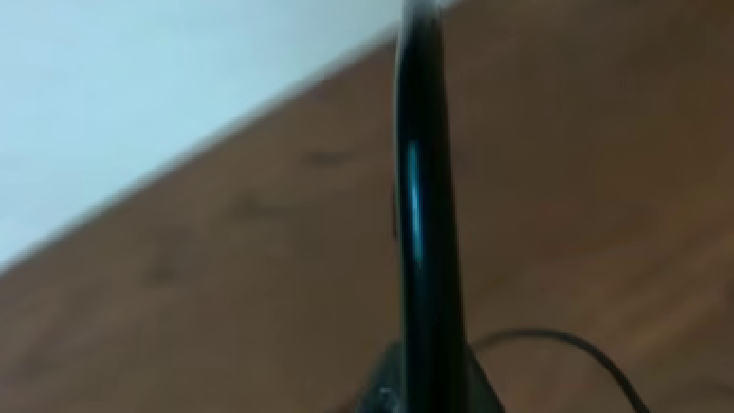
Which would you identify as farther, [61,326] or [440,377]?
[61,326]

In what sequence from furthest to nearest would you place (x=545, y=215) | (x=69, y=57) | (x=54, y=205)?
(x=54, y=205), (x=545, y=215), (x=69, y=57)

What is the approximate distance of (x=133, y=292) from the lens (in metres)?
0.551

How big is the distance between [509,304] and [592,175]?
122 millimetres

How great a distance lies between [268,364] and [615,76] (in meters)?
0.367

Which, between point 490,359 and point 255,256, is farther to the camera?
point 255,256

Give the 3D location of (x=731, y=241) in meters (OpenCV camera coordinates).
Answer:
(0.264, 0.026, 0.428)

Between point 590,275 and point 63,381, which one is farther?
point 63,381

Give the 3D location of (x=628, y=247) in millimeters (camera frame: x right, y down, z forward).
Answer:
(196, 30, 448)

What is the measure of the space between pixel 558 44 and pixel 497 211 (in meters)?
0.163

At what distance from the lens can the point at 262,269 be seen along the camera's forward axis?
1.723 feet

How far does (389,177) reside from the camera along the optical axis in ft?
1.716

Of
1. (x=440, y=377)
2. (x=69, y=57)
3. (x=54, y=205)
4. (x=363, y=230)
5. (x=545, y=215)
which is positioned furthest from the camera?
(x=54, y=205)

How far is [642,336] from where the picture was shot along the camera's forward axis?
425mm

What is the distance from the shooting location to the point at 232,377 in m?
0.499

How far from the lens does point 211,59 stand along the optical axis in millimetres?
494

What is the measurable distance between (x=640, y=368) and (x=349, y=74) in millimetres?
346

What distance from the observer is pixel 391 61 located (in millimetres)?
562

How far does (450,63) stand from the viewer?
0.544 m

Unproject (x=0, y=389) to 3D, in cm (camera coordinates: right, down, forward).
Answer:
(-31.1, 15.5, 55.3)

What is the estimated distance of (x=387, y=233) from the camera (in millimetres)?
505

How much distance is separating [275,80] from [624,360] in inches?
14.32

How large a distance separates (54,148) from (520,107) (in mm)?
376
